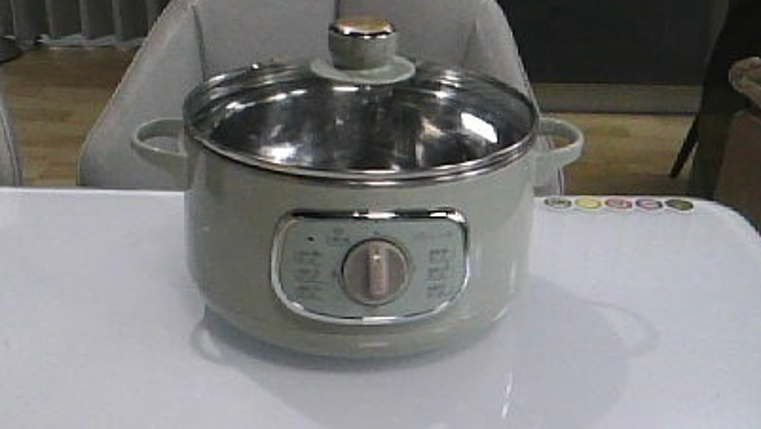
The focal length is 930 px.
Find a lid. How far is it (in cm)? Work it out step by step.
Pixel: (371, 114)
Edges: (186, 100), (528, 100)
Size in the image = 528 - 186 = 342 px
Actual size: about 23.2 cm
Distance = focal length * actual size / size in the image = 930 * 23.2 / 342 = 63.1 cm
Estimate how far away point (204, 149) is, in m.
0.576
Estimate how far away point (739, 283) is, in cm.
73.5
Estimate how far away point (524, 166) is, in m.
0.591
